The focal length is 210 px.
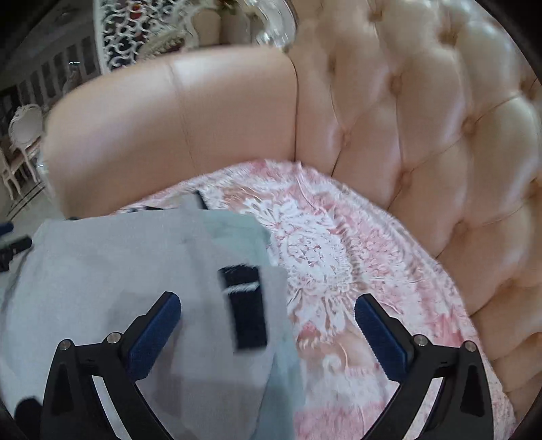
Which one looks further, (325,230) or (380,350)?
(325,230)

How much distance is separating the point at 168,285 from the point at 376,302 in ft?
0.400

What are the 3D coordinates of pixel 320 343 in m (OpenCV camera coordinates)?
(0.044, 0.092, 0.148)

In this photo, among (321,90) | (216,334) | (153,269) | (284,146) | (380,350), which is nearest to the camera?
(380,350)

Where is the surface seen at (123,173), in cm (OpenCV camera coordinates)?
(-21.4, -8.6, 24.7)

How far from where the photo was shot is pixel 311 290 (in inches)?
7.47

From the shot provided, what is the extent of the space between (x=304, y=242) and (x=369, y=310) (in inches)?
5.81

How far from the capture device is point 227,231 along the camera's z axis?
6.89 inches

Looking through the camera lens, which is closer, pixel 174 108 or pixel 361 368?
pixel 361 368

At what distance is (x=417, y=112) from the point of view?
0.197 metres

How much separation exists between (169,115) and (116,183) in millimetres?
131

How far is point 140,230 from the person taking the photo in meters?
0.152

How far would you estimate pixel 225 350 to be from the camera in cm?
10.0

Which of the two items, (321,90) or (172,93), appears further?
(321,90)

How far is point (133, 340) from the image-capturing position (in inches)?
2.52

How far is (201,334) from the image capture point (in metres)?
0.102

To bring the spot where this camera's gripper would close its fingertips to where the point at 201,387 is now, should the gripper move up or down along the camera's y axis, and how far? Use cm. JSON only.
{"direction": "down", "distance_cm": 4.6}

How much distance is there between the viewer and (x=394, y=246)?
228 mm

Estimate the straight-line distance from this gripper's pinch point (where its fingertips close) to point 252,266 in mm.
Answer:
19

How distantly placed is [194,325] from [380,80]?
1.209 feet

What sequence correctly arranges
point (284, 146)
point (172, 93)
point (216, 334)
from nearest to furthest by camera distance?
1. point (216, 334)
2. point (172, 93)
3. point (284, 146)

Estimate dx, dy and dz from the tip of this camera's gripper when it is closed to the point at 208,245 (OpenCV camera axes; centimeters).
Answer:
(-4.5, -2.5, 2.2)

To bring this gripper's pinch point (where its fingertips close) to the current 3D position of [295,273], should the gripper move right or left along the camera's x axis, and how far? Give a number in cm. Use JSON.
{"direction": "right", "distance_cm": 2.7}

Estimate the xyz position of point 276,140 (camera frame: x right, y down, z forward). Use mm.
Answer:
(18, -171, 365)

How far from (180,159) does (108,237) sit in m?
0.186

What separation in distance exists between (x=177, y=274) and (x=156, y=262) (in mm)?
20

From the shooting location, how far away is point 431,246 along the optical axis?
0.802 feet
